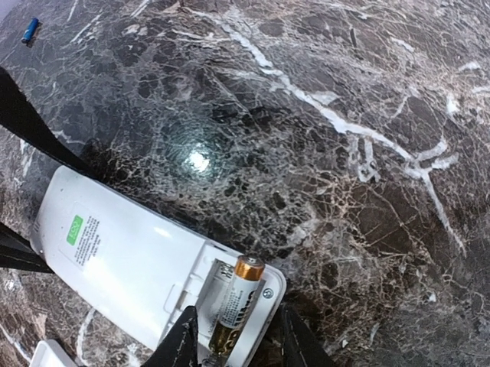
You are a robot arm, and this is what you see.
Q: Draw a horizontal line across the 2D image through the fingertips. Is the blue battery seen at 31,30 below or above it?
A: above
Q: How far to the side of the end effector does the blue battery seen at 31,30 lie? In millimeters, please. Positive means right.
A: -265
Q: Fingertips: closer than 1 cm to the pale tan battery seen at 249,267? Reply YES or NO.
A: NO
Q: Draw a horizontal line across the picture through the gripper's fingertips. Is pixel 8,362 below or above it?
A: below
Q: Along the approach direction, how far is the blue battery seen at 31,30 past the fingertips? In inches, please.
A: 8.7
